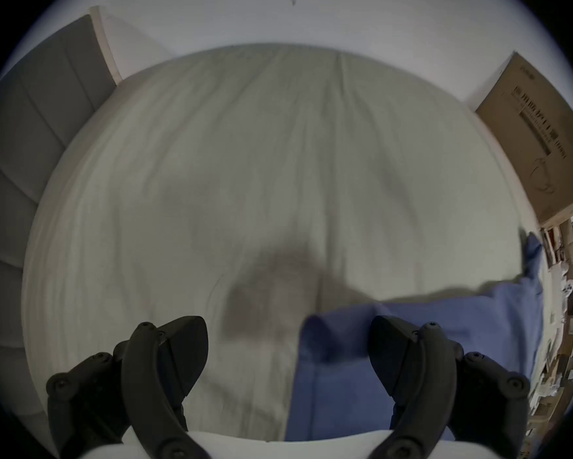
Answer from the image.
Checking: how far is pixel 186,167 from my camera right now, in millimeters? 159 millimeters
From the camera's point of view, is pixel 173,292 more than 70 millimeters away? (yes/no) Yes
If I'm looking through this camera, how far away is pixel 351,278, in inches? 5.0 inches
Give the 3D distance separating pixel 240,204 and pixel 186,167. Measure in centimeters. 7.4 centimeters
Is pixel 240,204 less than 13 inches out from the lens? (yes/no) Yes
